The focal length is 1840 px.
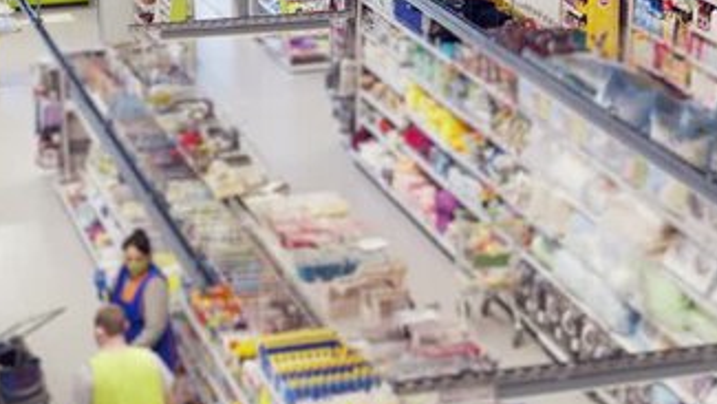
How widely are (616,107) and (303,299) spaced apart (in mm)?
2712

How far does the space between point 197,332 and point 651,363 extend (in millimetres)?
3209

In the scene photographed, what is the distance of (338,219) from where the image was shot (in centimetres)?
1038

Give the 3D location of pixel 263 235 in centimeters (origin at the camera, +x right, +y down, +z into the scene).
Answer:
(-53, 19, 1035)

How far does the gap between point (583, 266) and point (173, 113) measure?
303cm

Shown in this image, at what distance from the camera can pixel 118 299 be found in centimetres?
1037

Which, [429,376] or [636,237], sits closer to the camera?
[429,376]

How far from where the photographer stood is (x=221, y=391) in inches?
384

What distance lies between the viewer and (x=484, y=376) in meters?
7.59

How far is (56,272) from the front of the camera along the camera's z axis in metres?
12.9

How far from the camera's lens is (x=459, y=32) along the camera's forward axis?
1274cm

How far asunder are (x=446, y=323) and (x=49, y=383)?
3129mm

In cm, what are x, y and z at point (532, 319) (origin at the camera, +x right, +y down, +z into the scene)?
(111, 75, 1171)

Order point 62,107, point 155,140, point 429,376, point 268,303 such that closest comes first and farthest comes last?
1. point 429,376
2. point 268,303
3. point 155,140
4. point 62,107

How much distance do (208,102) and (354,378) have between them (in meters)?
4.36

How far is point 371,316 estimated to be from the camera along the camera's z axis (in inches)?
368

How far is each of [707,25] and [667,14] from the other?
710 millimetres

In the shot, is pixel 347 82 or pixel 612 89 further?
pixel 347 82

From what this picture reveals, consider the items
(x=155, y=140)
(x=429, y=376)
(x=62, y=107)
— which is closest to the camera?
(x=429, y=376)

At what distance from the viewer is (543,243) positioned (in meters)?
11.6

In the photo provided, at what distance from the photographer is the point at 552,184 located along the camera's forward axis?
11.5 m

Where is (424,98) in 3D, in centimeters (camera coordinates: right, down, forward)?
(50, -79, 1402)

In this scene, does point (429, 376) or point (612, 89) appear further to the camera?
point (612, 89)
